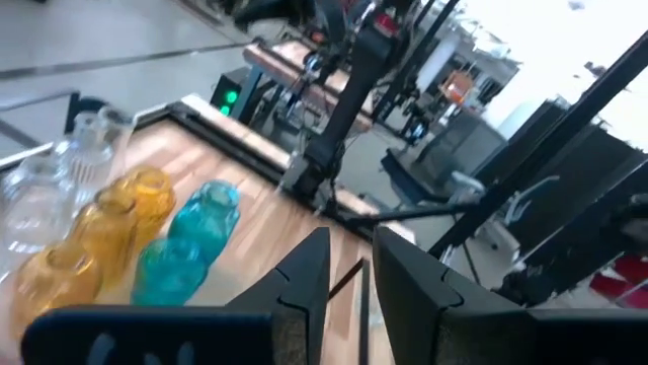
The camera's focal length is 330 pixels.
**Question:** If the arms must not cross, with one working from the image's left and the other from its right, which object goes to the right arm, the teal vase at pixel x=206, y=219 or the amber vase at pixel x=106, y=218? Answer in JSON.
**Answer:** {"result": "the teal vase"}

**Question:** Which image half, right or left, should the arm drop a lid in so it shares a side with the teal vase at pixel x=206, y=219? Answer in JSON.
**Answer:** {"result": "left"}

